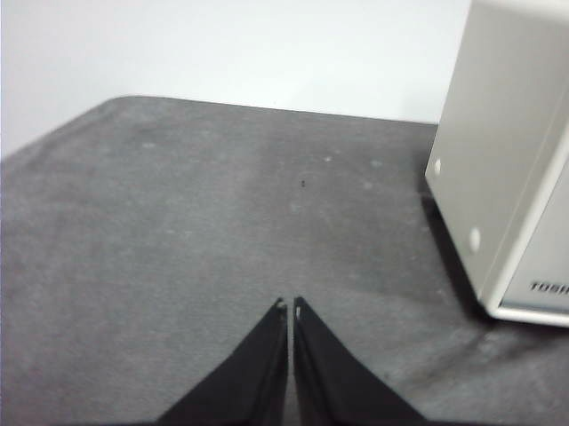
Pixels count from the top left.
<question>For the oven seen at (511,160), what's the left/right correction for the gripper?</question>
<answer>13.9cm right</answer>
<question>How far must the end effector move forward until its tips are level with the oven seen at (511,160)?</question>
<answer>14.8cm</answer>
